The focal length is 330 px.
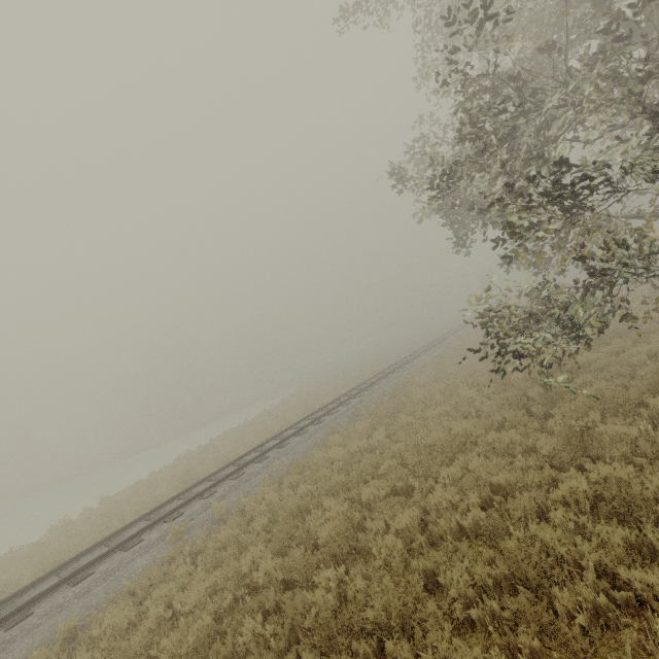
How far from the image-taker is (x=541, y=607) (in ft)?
12.2

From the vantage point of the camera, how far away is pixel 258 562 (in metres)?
6.39

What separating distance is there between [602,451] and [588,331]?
2215 mm

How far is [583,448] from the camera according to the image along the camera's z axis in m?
6.74

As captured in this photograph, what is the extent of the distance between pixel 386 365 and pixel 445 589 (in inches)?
1072

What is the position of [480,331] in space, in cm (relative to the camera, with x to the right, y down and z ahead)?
(1332, 14, 2909)

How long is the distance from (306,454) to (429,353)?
16431mm

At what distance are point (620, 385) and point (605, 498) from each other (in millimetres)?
5104

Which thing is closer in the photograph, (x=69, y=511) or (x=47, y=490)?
(x=69, y=511)

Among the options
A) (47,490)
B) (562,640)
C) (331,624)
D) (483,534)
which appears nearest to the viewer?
(562,640)

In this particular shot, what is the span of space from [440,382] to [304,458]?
7.32 m

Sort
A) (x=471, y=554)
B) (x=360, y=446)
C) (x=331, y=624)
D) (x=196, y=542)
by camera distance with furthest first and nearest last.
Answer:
(x=360, y=446)
(x=196, y=542)
(x=471, y=554)
(x=331, y=624)

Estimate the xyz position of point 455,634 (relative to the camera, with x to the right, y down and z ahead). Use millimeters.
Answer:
(1436, 3475, 3750)

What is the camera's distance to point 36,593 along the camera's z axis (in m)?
8.65

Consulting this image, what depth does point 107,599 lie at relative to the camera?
741 cm

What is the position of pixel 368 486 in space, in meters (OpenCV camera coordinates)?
(0.95, 3.86, 8.10)

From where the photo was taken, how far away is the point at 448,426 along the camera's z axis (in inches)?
405

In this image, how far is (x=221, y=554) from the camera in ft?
24.7

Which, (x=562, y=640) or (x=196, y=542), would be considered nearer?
(x=562, y=640)

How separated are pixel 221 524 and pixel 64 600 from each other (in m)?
3.64
